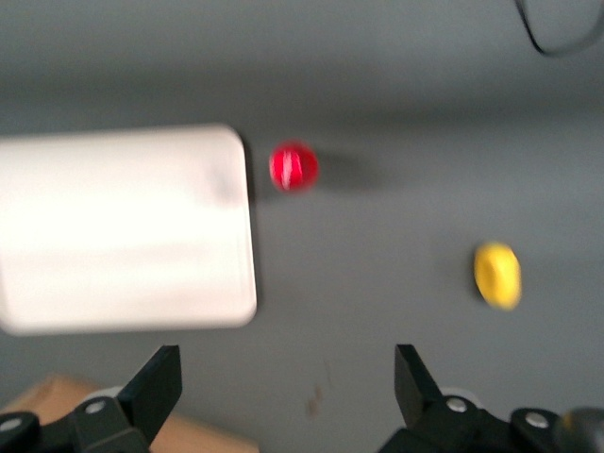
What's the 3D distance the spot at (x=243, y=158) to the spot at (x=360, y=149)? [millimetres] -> Straight line: 155 mm.
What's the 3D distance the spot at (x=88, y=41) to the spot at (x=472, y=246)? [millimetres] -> Straight line: 573 mm.
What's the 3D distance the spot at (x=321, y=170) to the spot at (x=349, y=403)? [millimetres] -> Straight line: 348 mm.
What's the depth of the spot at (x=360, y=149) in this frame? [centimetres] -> About 48.0 cm.
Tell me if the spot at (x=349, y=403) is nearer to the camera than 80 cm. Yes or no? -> yes
